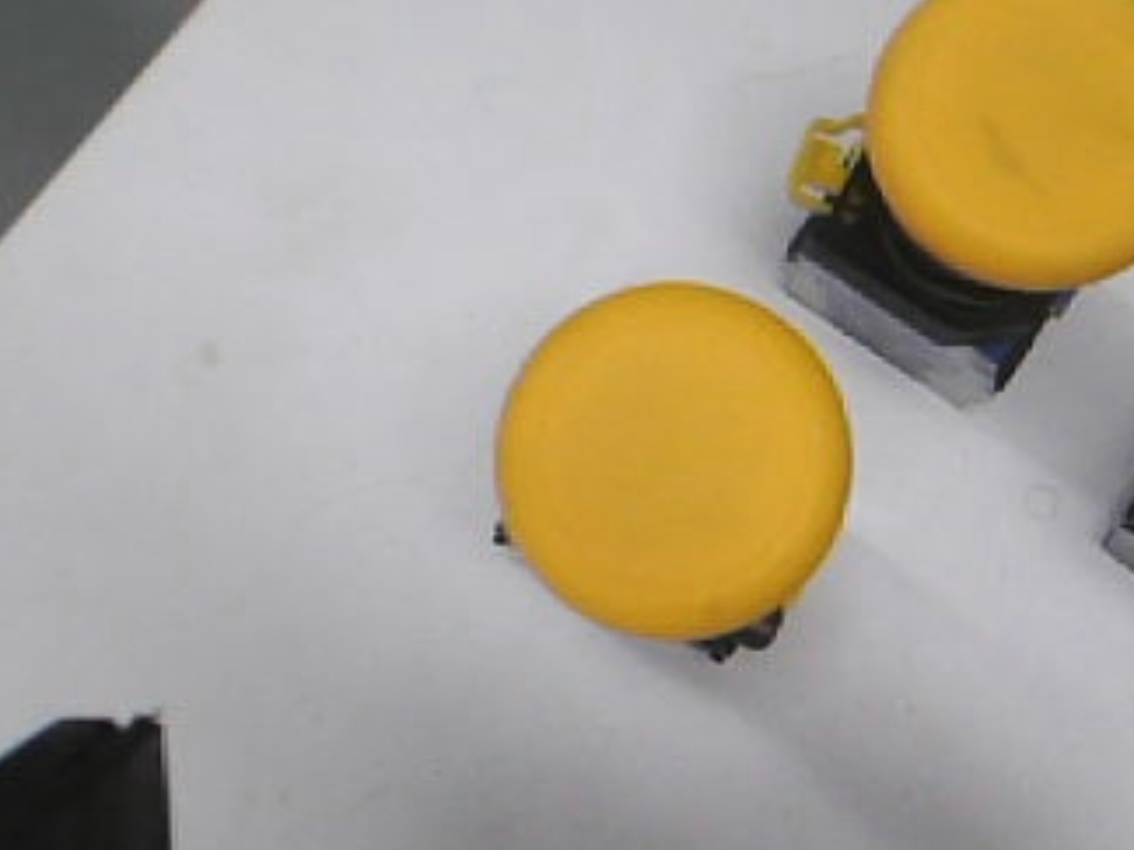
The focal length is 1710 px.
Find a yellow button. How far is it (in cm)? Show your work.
Position in the image: (673, 431)
Opposite edges: (673, 285), (673, 638)
Span in pixels = 638 − 285 = 353 px
Physical span ≈ 3.8 cm
Depth = focal length × physical span ÷ span in pixels = 1710 × 3.8 ÷ 353 = 18.4 cm
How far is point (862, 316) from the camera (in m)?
0.248
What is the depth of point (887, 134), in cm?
19.1
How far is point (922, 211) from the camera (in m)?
0.190
